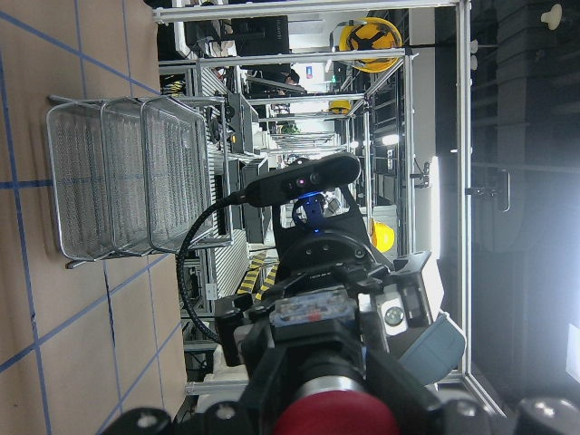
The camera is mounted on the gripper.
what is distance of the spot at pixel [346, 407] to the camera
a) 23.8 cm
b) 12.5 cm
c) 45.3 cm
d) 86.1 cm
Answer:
b
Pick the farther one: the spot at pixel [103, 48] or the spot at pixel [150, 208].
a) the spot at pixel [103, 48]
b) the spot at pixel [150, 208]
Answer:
a
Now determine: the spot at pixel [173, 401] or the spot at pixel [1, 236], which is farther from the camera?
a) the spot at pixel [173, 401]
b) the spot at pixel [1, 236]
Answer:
a
